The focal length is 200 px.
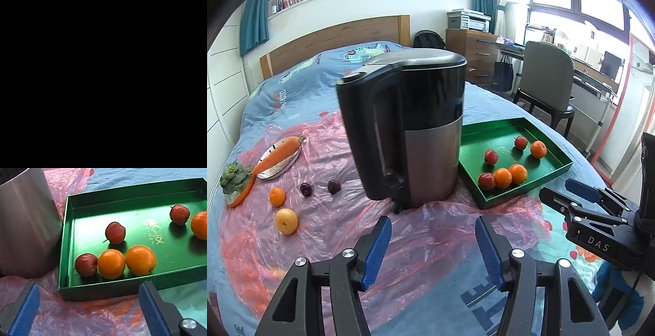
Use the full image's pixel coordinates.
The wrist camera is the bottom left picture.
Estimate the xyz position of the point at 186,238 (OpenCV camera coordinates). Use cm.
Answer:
(13.5, -2.0, 29.8)

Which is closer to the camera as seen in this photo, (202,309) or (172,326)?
(172,326)

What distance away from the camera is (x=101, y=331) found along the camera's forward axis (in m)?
0.204

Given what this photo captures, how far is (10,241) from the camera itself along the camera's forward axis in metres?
0.237

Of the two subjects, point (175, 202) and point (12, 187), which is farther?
point (175, 202)

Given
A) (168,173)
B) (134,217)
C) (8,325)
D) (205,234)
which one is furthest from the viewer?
(168,173)

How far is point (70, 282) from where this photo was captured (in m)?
0.271

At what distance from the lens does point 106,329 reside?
20.4 cm

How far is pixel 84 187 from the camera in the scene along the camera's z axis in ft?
1.435

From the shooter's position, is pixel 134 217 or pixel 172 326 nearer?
pixel 172 326

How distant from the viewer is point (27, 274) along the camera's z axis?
28.0 cm

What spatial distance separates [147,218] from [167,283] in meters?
0.146

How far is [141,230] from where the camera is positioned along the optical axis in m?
0.326

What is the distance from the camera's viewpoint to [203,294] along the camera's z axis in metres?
0.229

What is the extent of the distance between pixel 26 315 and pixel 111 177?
435 millimetres

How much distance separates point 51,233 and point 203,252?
23.2 cm

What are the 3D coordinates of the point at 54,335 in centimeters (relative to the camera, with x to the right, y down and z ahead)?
(-5.3, 9.6, 20.4)

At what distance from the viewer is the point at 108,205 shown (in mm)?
388

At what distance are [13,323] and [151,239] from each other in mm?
265

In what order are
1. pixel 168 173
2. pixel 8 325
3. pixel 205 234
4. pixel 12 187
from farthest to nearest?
1. pixel 168 173
2. pixel 205 234
3. pixel 12 187
4. pixel 8 325

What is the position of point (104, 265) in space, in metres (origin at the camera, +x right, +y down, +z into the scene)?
(0.001, 0.017, 0.251)

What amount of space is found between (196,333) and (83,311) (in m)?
0.174

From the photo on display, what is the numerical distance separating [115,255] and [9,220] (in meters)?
0.141
